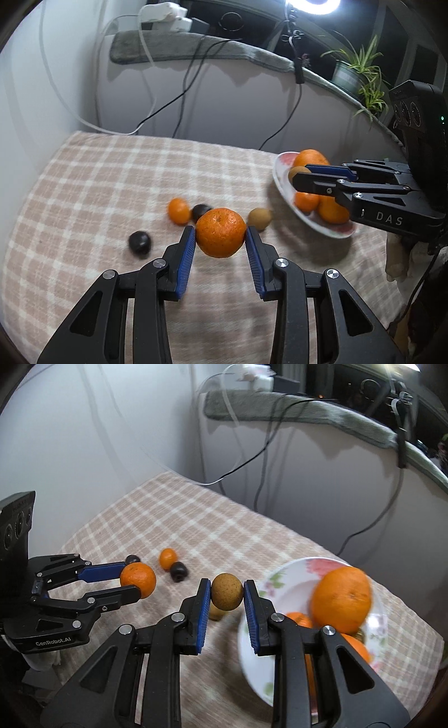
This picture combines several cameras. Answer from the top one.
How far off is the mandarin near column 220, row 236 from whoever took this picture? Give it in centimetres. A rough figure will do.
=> 11 centimetres.
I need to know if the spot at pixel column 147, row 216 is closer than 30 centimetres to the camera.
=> Yes
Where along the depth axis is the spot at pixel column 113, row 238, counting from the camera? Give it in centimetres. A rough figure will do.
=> Approximately 15 centimetres.
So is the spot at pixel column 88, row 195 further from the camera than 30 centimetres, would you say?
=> No
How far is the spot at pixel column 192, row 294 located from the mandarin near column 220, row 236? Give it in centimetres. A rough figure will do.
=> Around 7 centimetres, point to point.
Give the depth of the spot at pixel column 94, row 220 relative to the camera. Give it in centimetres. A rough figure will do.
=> It's roughly 15 centimetres from the lens.
